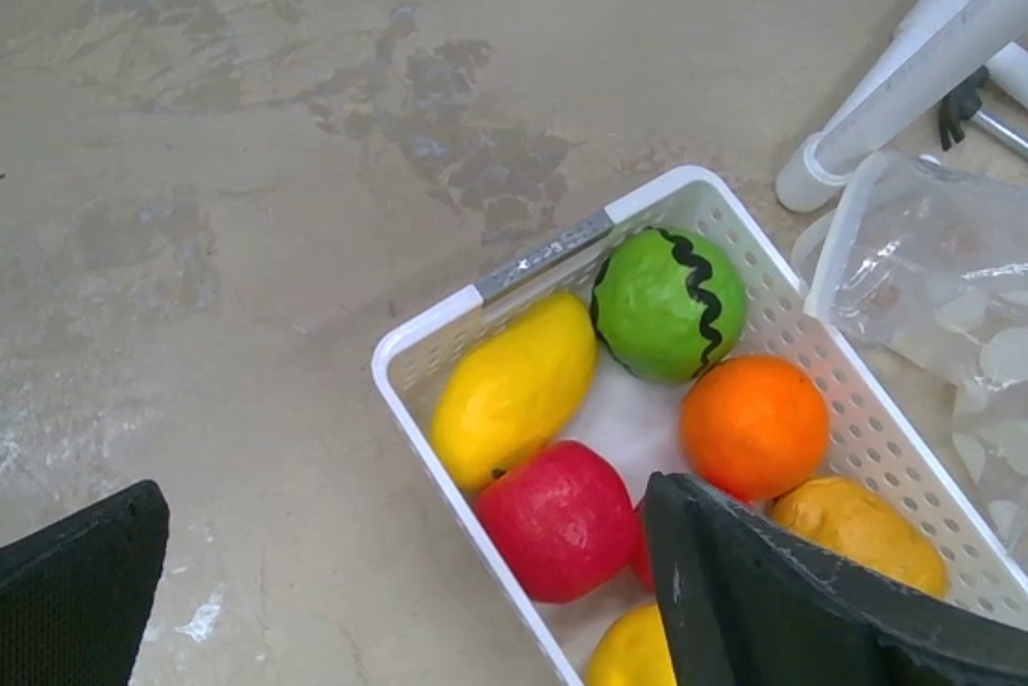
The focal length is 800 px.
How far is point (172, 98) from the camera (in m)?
0.481
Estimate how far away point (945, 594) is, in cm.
40.0
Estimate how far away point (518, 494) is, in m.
0.366
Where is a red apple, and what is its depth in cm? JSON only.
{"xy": [553, 513], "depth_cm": 36.1}
